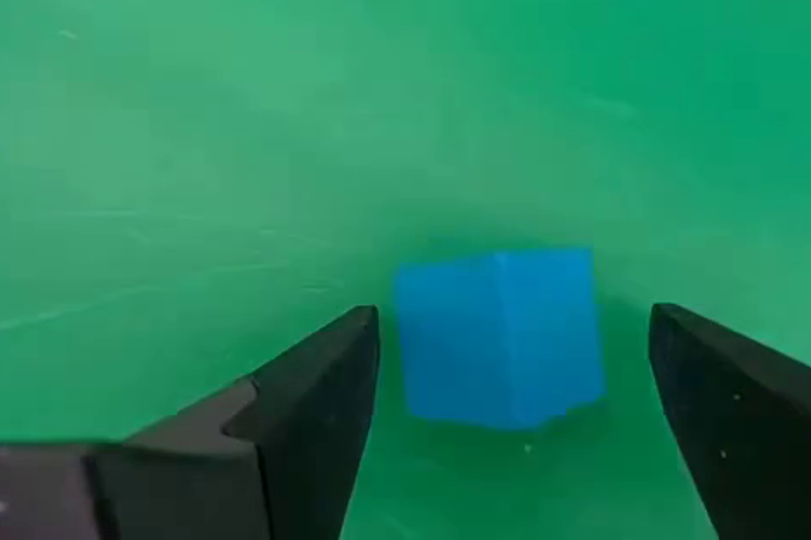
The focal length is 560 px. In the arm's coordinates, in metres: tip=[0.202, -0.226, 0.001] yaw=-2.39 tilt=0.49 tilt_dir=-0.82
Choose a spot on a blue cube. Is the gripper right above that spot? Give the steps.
Blue cube: at (497, 337)
Spot straight below the gripper: (510, 325)
Error right in the image ≈ -0.004 m
Error up in the image ≈ -0.002 m
Image right, in the arm's axes = (cos(yaw), sin(yaw)) = (cos(-2.39), sin(-2.39)) = (-0.731, -0.683)
Image up, in the arm's axes = (-sin(yaw), cos(yaw)) = (0.683, -0.731)
Move = error right × image right + error up × image up = -0.004 × (-0.731, -0.683) + (-0.002) × (0.683, -0.731) = (0.002, 0.004) m
Goal = tip + move = (0.202, -0.226) + (0.002, 0.004) = (0.204, -0.222) m
Distance to move = √(0.002² + 0.004²) = 0.004 m
Lined up (within 0.02 m)? 0.004 < 0.02, so yes
